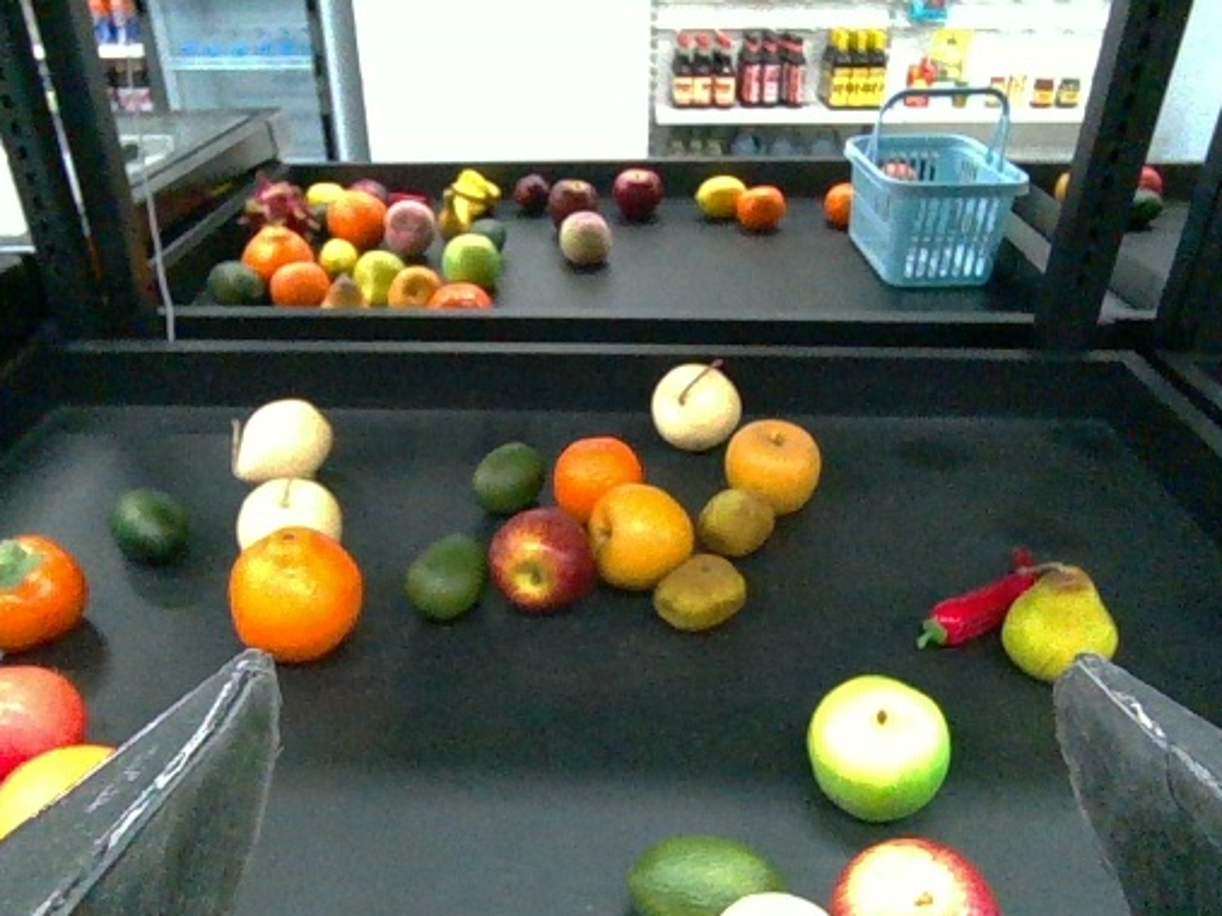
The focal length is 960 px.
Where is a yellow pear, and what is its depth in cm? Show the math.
Position in the image: (1061, 620)
Endpoints: (1003, 648), (1100, 600)
Size in the image = √((1100 − 1003)² + (648 − 600)²) = 108 px
Actual size ≈ 7.3 cm
Depth = focal length × actual size / size in the image = 960 × 7.3 / 108 = 64.9 cm
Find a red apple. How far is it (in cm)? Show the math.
Position in the image: (536, 555)
Endpoints: (494, 584), (586, 538)
Size in the image = √((586 − 494)² + (584 − 538)²) = 103 px
Actual size ≈ 8.0 cm
Depth = focal length × actual size / size in the image = 960 × 8.0 / 103 = 74.6 cm
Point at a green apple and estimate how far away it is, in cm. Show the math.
Position in the image: (880, 746)
Endpoints: (846, 810), (908, 685)
Size in the image = √((908 − 846)² + (810 − 685)²) = 140 px
Actual size ≈ 8.5 cm
Depth = focal length × actual size / size in the image = 960 × 8.5 / 140 = 58.3 cm
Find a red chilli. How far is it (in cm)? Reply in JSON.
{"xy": [977, 601], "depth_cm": 72.3}
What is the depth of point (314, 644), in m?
0.69
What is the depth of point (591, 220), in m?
1.46
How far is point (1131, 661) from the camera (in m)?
0.70
